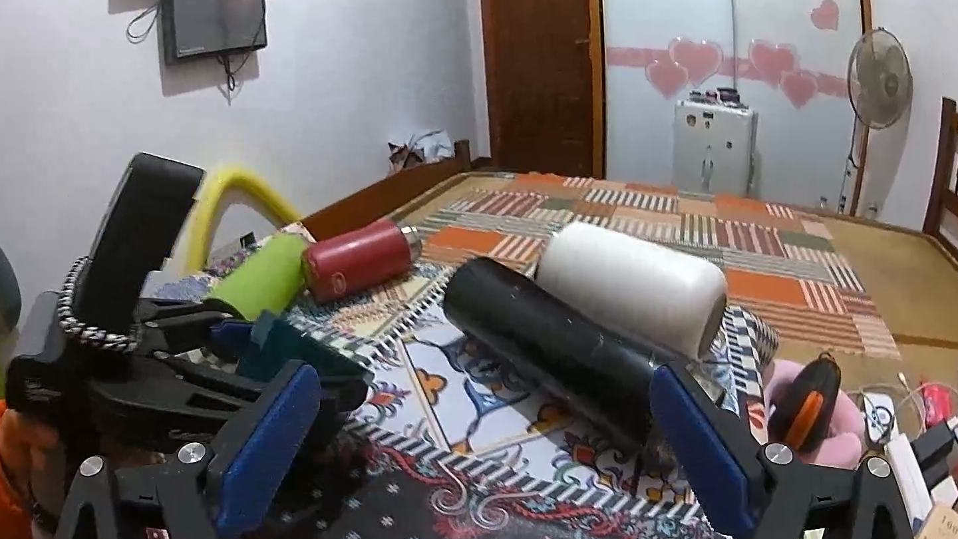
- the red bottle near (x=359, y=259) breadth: 0.06 metres
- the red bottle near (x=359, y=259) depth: 0.40 metres
